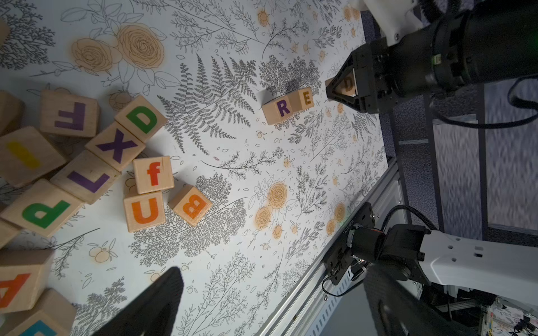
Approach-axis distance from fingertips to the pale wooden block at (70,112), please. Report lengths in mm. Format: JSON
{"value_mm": 82}
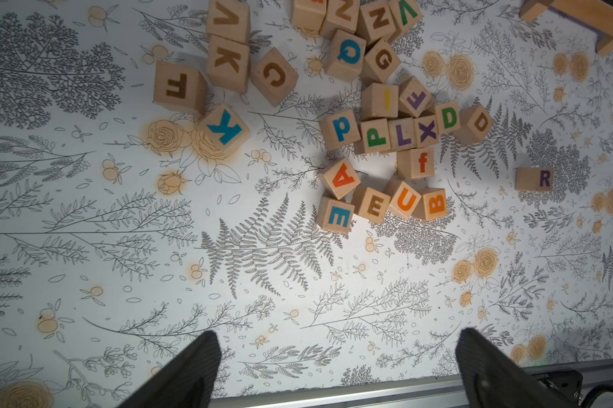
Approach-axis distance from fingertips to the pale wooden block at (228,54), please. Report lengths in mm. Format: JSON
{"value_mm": 171}
